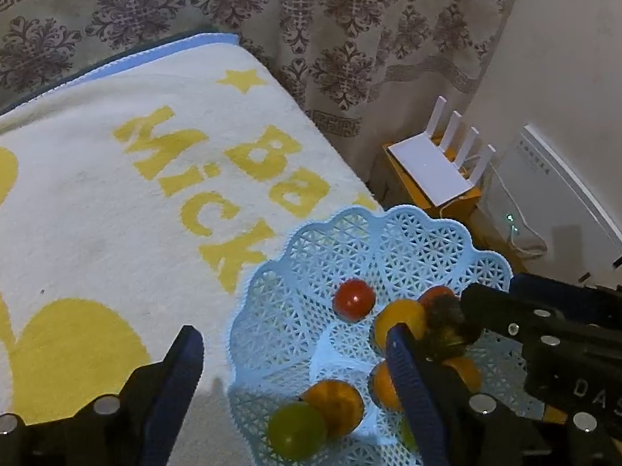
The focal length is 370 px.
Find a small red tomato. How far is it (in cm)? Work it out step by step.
Pixel: (353, 301)
Edge pixels: (345, 318), (364, 281)
Size in the image = √((364 − 345)² + (318 − 281)²) = 42 px
Real size ≈ 2.9 cm
Depth = focal length × real size ÷ size in the image = 370 × 2.9 ÷ 42 = 25.5 cm
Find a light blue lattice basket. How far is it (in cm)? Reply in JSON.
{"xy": [286, 337], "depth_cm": 24.1}
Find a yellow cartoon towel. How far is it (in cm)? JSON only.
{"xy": [45, 260], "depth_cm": 27.5}
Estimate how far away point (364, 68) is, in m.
0.586
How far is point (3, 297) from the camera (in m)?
0.255
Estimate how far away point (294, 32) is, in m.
0.467
